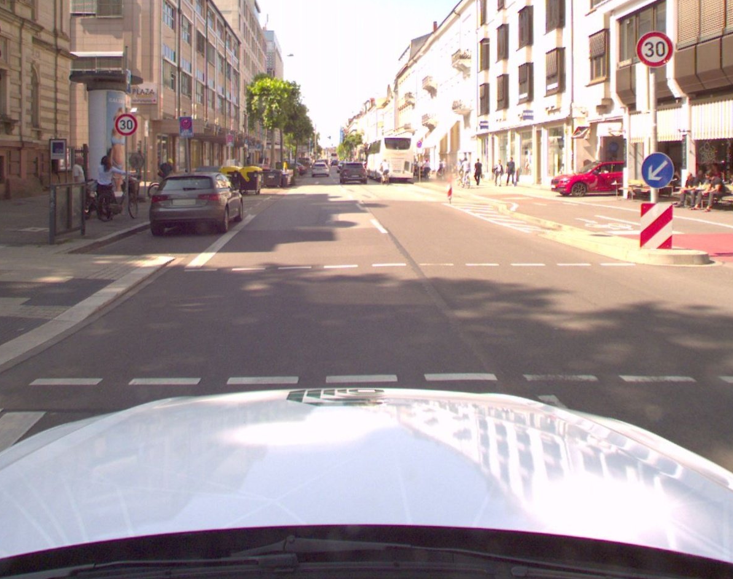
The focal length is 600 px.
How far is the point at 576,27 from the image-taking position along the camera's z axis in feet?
89.6

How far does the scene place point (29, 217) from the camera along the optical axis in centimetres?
1495

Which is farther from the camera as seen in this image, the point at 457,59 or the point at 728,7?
the point at 457,59

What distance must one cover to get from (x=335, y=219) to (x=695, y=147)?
16867 mm

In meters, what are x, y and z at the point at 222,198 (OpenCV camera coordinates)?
(-3.32, -2.04, 13.28)

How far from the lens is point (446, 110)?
5604cm

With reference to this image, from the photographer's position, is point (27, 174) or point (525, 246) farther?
point (27, 174)

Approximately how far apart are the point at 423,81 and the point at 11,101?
48786mm

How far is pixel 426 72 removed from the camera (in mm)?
67413

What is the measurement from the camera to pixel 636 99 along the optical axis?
2279 centimetres

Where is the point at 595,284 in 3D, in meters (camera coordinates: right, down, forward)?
(2.81, -0.10, 7.77)

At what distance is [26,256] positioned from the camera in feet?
31.7

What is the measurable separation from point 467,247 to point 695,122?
13.8 metres

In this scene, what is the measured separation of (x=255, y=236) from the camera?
1295cm

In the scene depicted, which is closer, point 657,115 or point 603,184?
point 657,115

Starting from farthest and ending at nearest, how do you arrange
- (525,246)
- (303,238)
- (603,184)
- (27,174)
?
(603,184) > (27,174) > (303,238) > (525,246)

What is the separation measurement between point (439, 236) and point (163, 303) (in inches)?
282

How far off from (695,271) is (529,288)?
3.63 metres

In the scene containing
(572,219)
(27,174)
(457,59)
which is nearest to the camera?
(572,219)

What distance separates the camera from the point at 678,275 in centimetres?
853

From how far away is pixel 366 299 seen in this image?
701cm

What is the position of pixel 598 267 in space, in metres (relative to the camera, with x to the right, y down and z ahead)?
(3.36, -0.37, 9.08)

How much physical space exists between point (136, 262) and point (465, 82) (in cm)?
4476
